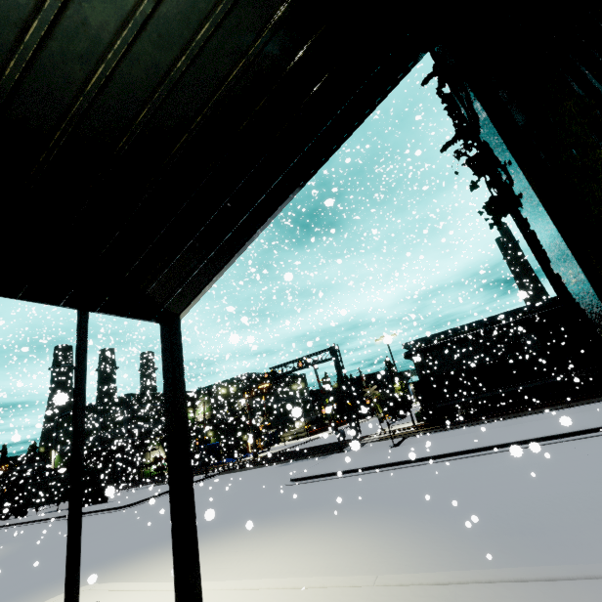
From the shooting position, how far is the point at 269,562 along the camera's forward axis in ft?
28.0

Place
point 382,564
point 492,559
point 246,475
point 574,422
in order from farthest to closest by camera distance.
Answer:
point 246,475 → point 574,422 → point 382,564 → point 492,559

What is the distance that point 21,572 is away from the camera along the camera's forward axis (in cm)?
1393

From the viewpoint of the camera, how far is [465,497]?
9686mm

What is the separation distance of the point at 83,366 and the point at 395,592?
25.6 feet

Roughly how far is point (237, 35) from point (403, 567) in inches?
373

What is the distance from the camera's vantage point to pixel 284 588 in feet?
20.9

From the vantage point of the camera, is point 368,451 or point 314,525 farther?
point 368,451

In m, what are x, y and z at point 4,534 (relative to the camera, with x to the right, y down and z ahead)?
(-26.40, 20.74, 28.57)

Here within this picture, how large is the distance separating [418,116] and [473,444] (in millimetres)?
16033

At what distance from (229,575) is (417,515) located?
5484 mm

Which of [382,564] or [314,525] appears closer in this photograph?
[382,564]

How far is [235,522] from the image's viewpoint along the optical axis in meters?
13.5

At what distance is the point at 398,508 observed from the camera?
1021 centimetres

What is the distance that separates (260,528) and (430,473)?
7404mm

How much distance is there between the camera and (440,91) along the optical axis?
15.0ft

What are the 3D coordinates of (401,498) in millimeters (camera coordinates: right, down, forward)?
(3563, 7013, 11130)

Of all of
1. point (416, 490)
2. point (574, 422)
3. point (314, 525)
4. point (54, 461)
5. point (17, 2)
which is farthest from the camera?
point (54, 461)

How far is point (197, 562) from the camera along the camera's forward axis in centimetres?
459

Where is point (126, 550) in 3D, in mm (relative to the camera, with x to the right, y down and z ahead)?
(-7230, 10357, 13242)

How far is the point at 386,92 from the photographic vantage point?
15.8ft

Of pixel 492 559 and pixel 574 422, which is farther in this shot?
pixel 574 422

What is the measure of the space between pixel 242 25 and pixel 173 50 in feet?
2.54
